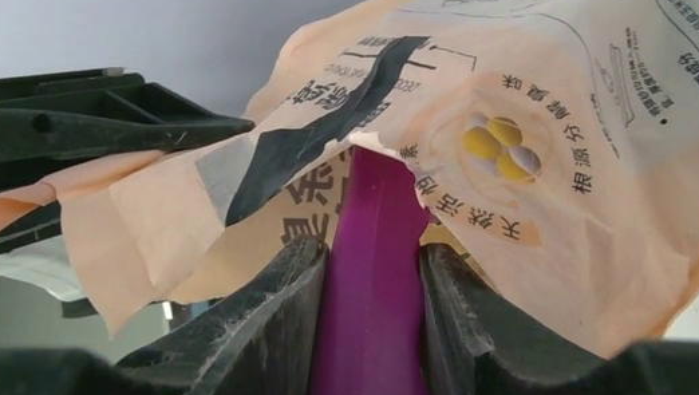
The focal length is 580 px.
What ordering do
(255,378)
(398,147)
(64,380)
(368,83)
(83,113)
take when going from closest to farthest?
1. (64,380)
2. (255,378)
3. (398,147)
4. (368,83)
5. (83,113)

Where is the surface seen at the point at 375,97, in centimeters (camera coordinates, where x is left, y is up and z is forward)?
(-0.8, 2.9, 16.4)

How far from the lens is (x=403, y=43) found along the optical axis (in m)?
0.19

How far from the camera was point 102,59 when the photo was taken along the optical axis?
0.69 meters

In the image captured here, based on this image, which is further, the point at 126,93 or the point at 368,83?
the point at 126,93

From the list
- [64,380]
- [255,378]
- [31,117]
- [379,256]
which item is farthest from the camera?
[31,117]

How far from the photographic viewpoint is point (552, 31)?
15.8 cm

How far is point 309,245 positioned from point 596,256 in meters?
0.07

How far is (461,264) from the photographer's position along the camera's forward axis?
0.384ft

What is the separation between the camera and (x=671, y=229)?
15.4 centimetres

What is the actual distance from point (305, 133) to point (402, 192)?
0.137ft

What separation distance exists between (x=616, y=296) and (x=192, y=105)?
0.20 m

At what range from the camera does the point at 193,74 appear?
74.6 centimetres

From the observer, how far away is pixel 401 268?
0.12 m

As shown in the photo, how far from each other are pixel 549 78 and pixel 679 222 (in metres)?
0.06

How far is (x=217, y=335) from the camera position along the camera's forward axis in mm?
82

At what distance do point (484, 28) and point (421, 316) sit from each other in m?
0.10

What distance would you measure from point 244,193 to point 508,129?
7.5cm

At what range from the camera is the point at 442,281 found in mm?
106

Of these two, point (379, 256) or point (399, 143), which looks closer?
point (379, 256)

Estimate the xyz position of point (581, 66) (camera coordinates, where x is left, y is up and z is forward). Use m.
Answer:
(-0.063, 0.036, 0.152)

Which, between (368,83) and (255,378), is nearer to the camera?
(255,378)

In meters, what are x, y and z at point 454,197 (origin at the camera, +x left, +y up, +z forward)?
(-0.025, 0.000, 0.134)
